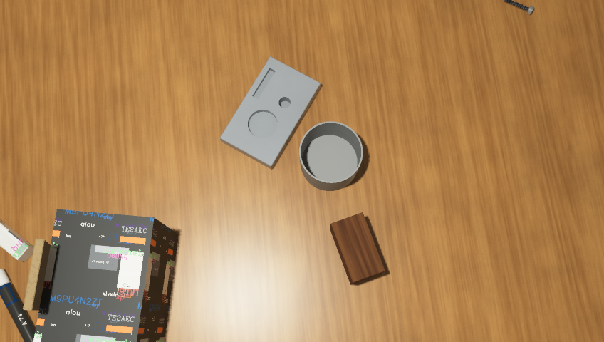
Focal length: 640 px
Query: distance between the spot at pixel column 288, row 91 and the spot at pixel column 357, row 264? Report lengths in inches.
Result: 6
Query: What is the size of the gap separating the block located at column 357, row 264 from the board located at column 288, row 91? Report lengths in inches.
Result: 3
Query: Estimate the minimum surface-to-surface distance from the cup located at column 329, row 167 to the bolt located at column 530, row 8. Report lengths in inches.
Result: 7
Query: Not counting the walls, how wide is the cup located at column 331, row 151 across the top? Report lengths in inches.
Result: 2
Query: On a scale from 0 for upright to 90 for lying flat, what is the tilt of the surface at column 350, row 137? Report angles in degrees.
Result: 1
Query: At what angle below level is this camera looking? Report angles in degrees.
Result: 77
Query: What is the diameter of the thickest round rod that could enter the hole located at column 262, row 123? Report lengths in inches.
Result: 1
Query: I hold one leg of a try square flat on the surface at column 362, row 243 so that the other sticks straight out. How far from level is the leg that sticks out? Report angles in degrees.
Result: 90
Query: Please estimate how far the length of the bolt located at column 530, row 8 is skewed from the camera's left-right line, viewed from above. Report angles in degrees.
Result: 26
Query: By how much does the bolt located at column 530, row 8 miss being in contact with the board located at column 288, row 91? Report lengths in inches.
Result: 7
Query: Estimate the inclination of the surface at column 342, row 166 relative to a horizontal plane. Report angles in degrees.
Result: 0
